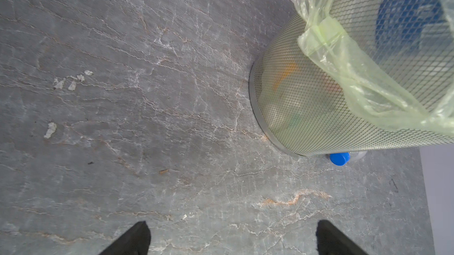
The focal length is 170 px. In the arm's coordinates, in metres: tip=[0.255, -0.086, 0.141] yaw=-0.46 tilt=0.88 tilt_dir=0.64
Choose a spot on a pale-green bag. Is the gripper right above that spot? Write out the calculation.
Pale-green bag: at (350, 73)
Going straight down, the gripper lands at: (174, 210)
Offset right in the picture ≈ 0.100 m
Offset up in the picture ≈ 0.110 m
Picture right, in the arm's axes = (cos(yaw), sin(yaw)) = (cos(-0.46), sin(-0.46)) = (0.896, -0.444)
Picture up, in the arm's axes = (-sin(yaw), cos(yaw)) = (0.444, 0.896)
Move = offset right · picture right + offset up · picture up = 0.100 · (0.896, -0.444) + 0.110 · (0.444, 0.896) = (0.138, 0.054) m
New position = tip + move = (0.255, -0.086) + (0.138, 0.054) = (0.393, -0.032) m
Length of the move = √(0.138² + 0.054²) = 0.148 m
Lined up (within 0.02 m)? 0.148 ≥ 0.02, so no
